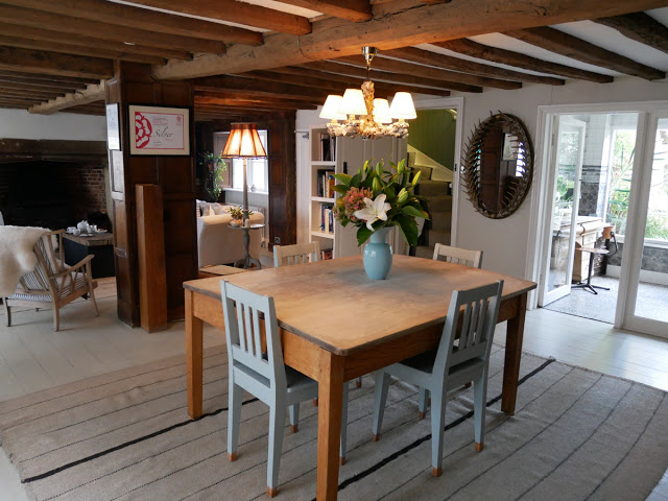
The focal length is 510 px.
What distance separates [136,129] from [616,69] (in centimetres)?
357

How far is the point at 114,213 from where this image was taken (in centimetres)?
440

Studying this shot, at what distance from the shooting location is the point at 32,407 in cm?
294

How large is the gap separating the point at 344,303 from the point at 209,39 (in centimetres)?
178

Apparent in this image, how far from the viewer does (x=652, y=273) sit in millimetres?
4473

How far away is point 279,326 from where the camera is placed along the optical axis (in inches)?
83.8

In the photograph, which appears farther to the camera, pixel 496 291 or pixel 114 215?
pixel 114 215

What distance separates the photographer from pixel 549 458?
2531 millimetres

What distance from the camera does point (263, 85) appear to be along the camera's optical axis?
4809mm

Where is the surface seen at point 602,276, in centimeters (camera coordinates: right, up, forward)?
(351, -33, 661)

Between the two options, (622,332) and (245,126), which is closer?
(622,332)

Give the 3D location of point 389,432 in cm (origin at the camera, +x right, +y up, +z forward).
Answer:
(30, -99, 274)

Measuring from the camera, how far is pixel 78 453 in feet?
8.21

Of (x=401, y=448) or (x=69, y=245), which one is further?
(x=69, y=245)

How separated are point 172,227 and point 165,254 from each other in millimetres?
245

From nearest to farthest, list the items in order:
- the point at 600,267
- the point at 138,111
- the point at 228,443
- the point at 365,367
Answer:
the point at 365,367 → the point at 228,443 → the point at 138,111 → the point at 600,267

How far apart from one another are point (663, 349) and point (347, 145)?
11.8 ft

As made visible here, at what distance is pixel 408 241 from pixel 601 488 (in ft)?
4.80

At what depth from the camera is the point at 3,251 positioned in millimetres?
4047

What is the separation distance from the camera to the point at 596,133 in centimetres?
604

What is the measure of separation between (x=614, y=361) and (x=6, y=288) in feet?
15.7

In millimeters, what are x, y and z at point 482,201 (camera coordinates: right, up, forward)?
(1476, 482, 5023)

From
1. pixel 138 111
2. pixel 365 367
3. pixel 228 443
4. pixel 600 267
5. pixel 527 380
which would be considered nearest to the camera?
pixel 365 367
